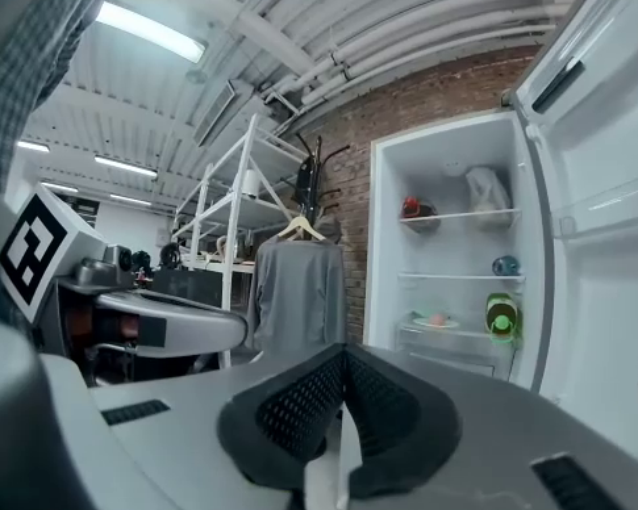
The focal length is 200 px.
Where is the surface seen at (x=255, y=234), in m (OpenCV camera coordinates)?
(-0.706, -0.225, 2.191)

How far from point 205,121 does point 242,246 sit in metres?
1.896

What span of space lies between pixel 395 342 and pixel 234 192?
1.112m

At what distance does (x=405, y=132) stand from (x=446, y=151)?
15.2 centimetres

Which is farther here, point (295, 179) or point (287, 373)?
point (295, 179)

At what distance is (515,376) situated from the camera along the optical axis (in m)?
0.328

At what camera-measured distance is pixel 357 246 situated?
51.18 inches

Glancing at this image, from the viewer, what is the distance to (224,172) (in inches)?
67.06

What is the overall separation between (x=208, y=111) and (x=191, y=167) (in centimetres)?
233.6

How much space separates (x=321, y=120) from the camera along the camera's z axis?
1.741 metres

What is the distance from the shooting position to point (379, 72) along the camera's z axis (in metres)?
1.097

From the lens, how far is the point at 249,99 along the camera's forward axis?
1.683m

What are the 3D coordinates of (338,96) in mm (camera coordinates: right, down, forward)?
(150, -1527, 1602)

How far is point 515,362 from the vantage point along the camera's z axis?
0.337 metres

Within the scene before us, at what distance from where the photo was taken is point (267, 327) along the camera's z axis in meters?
0.907

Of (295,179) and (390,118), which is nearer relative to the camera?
(390,118)

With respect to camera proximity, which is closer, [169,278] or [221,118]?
[169,278]

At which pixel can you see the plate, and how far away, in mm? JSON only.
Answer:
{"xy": [436, 321], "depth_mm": 563}
